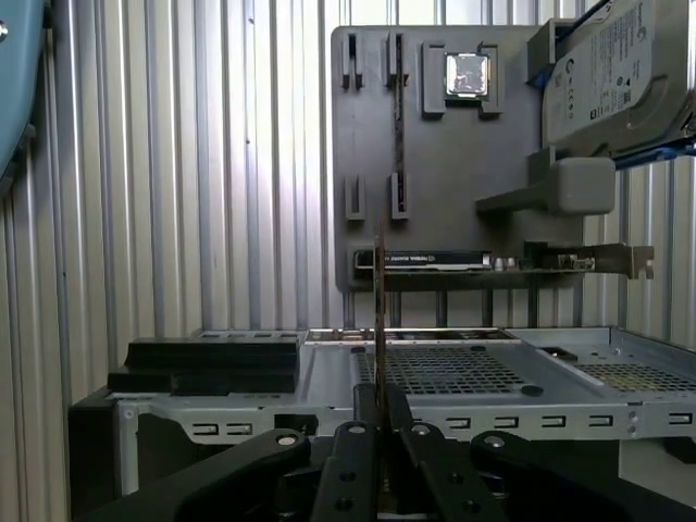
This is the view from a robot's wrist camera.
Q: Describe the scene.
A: A black gripper at the bottom holds a thin board upright, seen edge-on, in front of an open metal computer case. Behind it, a grey panel on a corrugated metal wall holds computer parts, including a processor chip and an expansion card. A hard drive is mounted at the upper right.
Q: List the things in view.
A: In view are a black gripper, a thin board held edge-on, an open metal computer case, a grey holder panel, a processor chip, an expansion card, a hard drive, a corrugated metal wall and part of a light blue object.
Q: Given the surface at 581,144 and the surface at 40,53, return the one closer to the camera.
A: the surface at 581,144
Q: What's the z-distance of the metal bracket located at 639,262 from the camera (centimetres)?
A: 23.9 cm
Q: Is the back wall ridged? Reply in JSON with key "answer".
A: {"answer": "yes"}
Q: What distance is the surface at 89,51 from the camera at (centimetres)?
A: 34.2 cm
